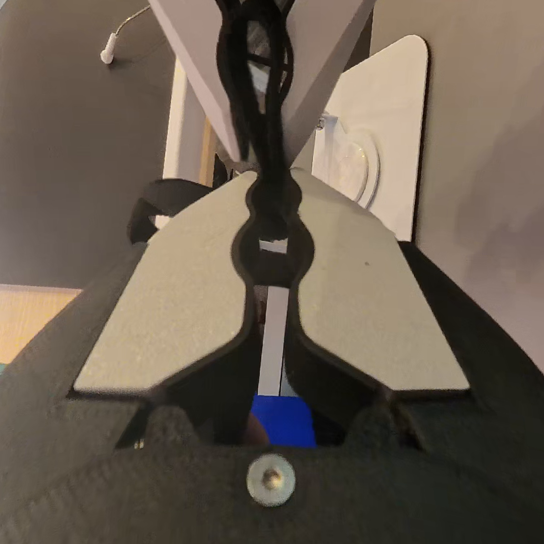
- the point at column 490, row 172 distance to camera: 0.232 m
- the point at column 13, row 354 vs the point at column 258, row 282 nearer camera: the point at column 258, row 282
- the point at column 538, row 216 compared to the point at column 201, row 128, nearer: the point at column 538, row 216
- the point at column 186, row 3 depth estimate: 0.095 m
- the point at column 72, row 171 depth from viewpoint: 0.295 m
